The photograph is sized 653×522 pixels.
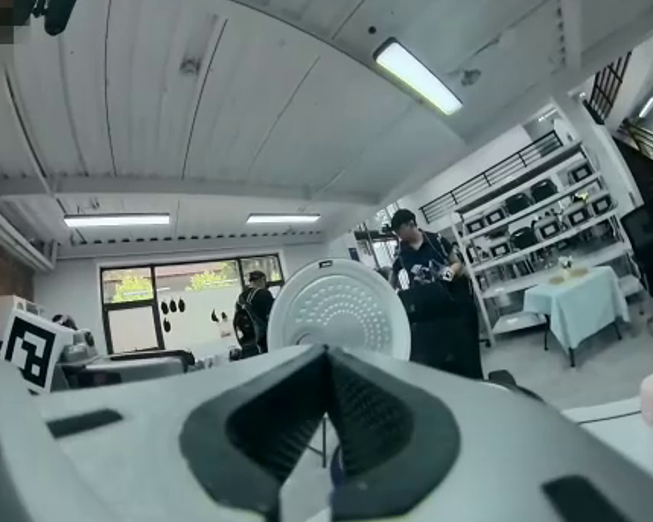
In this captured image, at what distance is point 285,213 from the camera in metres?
3.160

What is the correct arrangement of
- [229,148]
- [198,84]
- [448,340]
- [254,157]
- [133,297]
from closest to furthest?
[448,340]
[198,84]
[229,148]
[254,157]
[133,297]

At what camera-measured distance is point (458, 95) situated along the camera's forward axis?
6.378ft

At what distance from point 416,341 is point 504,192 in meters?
2.617

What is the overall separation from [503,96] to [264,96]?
9.469ft

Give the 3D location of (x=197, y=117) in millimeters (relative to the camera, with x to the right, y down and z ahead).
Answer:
(-1082, -1158, 1542)

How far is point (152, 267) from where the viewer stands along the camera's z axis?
11.676 ft

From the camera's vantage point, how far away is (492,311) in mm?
3049

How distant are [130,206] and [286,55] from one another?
99.80 inches

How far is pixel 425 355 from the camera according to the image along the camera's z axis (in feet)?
3.480

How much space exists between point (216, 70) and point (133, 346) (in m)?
4.156

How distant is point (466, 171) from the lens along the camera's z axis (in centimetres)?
678.2

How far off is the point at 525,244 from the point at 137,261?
5.680m

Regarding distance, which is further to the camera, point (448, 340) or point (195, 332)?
point (195, 332)

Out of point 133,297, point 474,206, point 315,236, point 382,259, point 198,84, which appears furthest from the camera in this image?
point 382,259

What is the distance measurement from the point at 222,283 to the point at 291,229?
1.753m

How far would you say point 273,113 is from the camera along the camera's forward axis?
175.6cm

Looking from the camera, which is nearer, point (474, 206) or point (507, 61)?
point (507, 61)

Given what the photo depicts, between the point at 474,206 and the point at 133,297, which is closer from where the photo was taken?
the point at 474,206

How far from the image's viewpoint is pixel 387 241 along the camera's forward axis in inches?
252.36

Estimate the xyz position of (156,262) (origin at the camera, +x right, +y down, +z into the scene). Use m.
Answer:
(-2.975, 0.083, 3.520)

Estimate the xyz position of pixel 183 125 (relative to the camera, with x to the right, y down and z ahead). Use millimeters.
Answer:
(-1225, -1120, 1569)

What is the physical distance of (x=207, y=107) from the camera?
148.4cm
